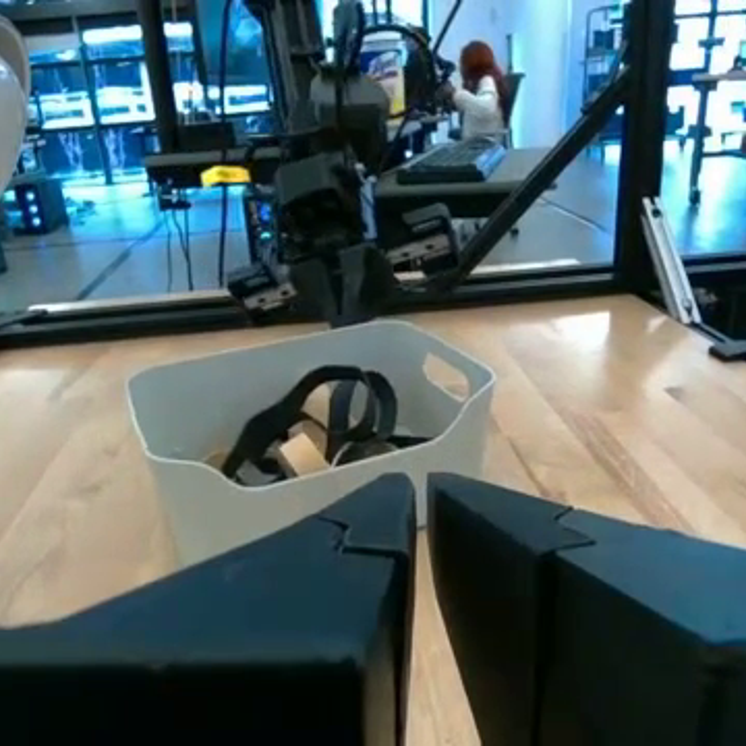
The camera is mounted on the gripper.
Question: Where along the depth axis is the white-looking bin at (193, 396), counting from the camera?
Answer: approx. 431mm

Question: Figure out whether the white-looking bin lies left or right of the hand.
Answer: left

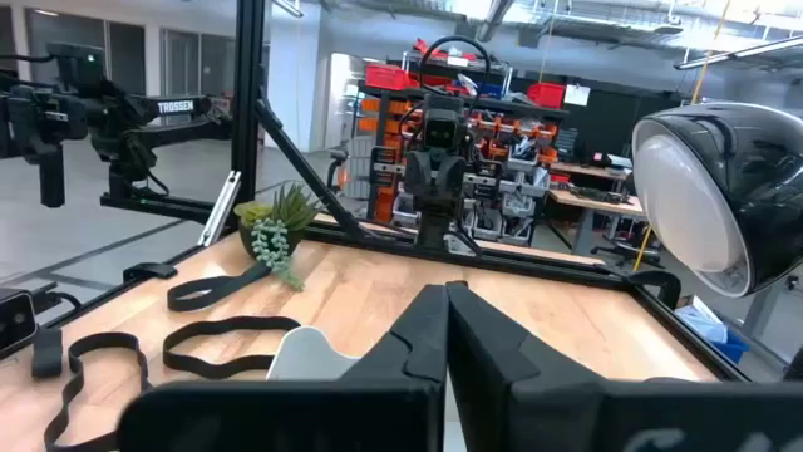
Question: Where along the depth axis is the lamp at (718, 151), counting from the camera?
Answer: approx. 229mm

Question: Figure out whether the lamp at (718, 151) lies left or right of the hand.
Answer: right

